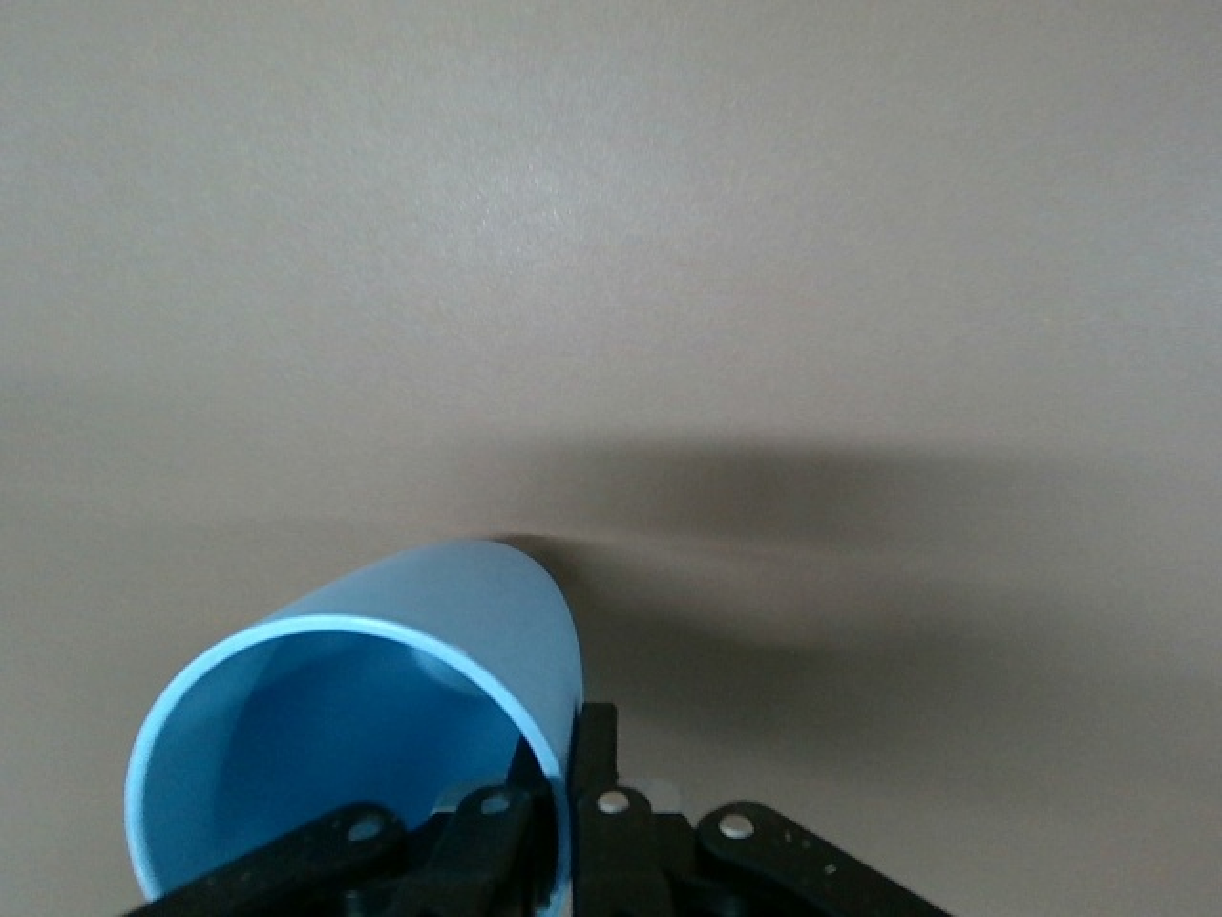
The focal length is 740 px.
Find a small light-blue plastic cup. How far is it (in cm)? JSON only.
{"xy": [392, 688], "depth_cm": 20.5}
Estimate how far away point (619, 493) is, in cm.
24.1
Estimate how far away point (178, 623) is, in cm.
25.6
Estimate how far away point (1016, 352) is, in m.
0.227
